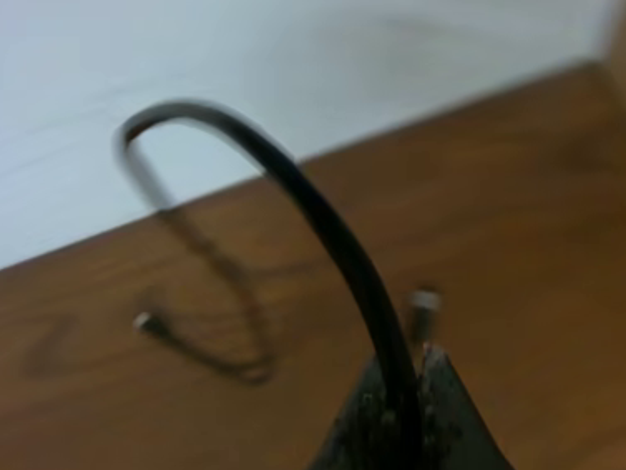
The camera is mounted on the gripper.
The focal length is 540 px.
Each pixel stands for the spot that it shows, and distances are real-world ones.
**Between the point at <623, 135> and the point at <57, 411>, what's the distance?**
About 53.0 centimeters.

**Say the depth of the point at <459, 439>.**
About 6.3 centimeters.

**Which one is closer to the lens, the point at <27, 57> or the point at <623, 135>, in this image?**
The point at <27, 57>.

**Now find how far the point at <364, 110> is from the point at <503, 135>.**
About 13.1 centimeters.

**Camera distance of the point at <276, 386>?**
About 43.2 centimeters.

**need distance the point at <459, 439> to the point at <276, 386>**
About 38.3 centimeters.

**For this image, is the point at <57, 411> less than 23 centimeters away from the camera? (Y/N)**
N.

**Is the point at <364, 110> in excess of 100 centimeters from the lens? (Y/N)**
N.

